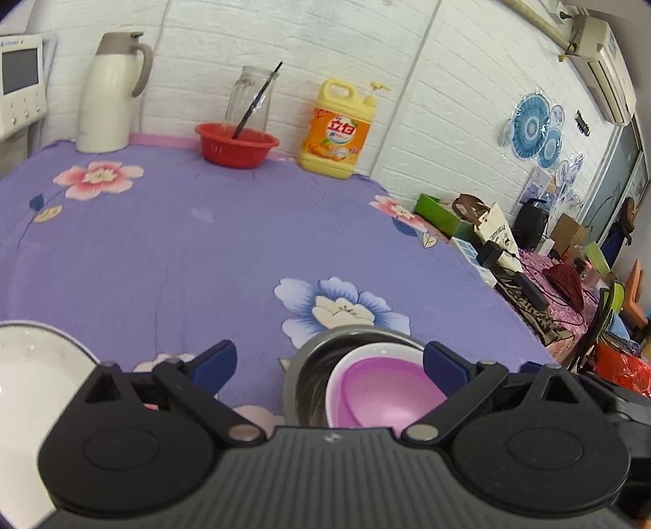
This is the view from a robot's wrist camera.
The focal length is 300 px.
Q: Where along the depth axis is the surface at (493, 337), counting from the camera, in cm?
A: Estimated at 36.3 centimeters.
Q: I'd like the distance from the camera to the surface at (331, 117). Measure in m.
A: Roughly 0.638 meters from the viewpoint.
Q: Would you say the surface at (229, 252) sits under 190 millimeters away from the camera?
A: no
